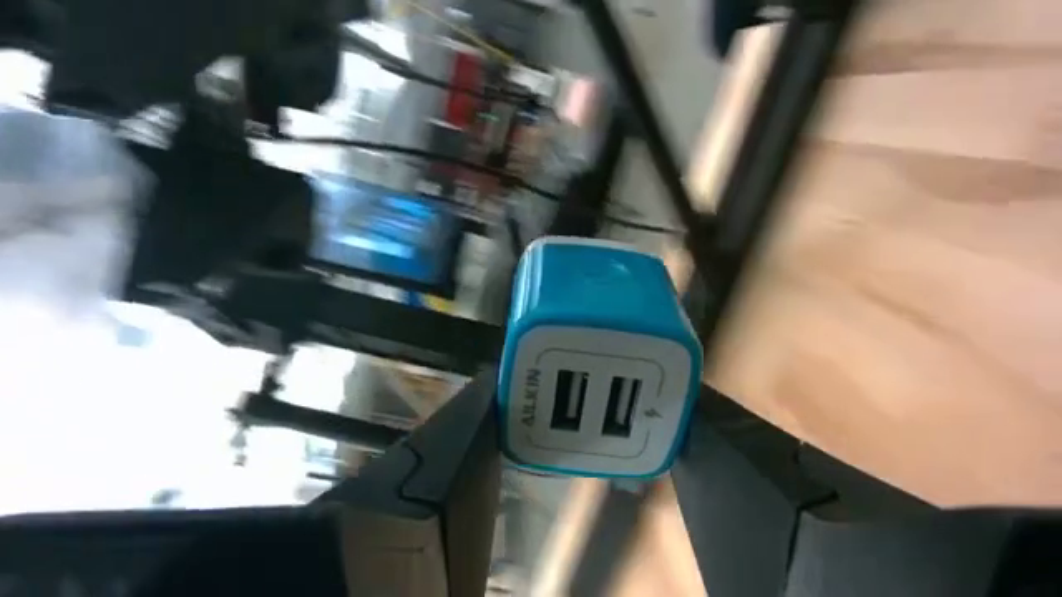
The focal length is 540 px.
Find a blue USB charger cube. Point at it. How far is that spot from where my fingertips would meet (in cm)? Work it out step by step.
Where the fingertips would meet: at (585, 397), depth ≈ 11.0 cm
Blue USB charger cube: at (598, 382), depth ≈ 8.8 cm
Ahead = object depth - fingertip depth = 8.8 - 11.0 = -2.2 cm
Right of the fingertips ≈ 0.0 cm
Down from the fingertips ≈ -0.6 cm
Straight-line distance = √(ahead² + right² + down²) = √((-2.2)² + 0.0² + (-0.6)²) = 2.3 cm
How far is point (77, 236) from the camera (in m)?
2.192
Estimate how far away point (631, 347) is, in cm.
8.6
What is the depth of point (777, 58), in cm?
41.0
